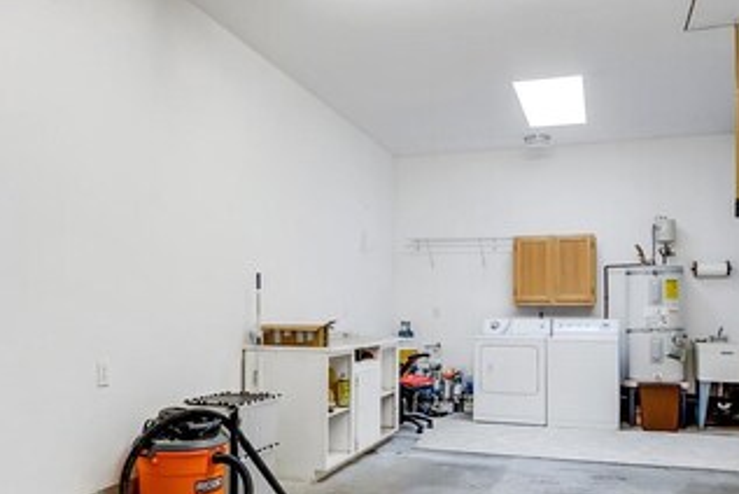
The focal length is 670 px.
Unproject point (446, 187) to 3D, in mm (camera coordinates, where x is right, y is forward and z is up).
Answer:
(920, 8261, 681)

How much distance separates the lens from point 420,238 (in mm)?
8289

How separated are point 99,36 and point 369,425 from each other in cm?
343

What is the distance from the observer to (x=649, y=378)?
676cm

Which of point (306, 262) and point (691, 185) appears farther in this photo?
point (691, 185)

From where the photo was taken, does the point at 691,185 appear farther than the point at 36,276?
Yes

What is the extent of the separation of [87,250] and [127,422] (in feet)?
3.08

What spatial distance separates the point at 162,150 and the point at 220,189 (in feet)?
2.13

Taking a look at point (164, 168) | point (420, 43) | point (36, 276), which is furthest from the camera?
point (420, 43)

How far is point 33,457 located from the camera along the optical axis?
283 centimetres

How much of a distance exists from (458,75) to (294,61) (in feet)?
4.33

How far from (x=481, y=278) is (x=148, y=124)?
5.05 m

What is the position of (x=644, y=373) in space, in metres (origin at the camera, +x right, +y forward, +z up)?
(2.86, 6.92, -1.35)

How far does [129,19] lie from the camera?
372cm

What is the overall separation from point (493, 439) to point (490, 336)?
4.84 feet

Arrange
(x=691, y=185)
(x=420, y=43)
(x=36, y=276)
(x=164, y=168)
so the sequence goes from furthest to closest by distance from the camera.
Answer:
(x=691, y=185) > (x=420, y=43) > (x=164, y=168) > (x=36, y=276)

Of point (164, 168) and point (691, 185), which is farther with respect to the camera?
point (691, 185)

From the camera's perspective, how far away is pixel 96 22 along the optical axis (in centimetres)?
346

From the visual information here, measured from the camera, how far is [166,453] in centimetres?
314

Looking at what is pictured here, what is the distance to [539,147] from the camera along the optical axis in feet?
25.9

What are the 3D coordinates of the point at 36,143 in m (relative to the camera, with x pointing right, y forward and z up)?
(-1.49, 3.01, 0.45)

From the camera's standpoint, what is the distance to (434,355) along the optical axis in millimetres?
7996

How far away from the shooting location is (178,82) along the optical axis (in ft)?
13.6
